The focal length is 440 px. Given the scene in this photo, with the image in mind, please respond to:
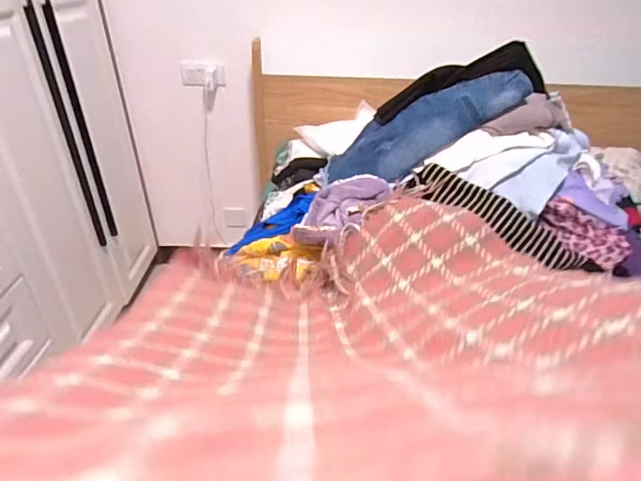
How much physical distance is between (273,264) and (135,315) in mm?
416

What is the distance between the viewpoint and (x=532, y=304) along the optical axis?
1.551 ft

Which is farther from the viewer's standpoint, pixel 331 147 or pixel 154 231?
pixel 154 231

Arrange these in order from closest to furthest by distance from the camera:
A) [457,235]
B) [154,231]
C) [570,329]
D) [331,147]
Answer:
[570,329] < [457,235] < [331,147] < [154,231]

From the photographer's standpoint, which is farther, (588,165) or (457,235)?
(588,165)

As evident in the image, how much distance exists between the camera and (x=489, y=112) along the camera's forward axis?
2.932 feet

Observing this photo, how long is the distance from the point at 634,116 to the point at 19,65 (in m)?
2.078

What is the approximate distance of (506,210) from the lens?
2.783 feet

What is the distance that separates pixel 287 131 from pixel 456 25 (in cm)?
97.2

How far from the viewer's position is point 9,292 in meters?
1.106

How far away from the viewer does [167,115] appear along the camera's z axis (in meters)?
1.700

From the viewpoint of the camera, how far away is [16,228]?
1133mm

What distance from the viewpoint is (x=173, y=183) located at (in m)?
1.796

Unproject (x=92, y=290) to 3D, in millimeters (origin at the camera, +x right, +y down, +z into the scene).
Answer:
(-736, 164, 1490)

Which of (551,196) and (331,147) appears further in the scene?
(331,147)

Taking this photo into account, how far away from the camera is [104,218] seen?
150.4 centimetres

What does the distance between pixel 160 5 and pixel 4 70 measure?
645 mm

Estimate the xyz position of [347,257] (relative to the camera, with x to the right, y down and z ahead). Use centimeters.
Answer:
(5.4, 3.3, 86.7)

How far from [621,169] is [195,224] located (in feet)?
5.099

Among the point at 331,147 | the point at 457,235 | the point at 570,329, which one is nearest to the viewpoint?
the point at 570,329

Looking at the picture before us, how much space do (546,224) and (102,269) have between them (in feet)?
4.469

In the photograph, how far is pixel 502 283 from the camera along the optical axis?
58.6 centimetres

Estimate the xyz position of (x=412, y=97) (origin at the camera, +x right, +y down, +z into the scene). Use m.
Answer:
(0.215, -0.333, 1.019)
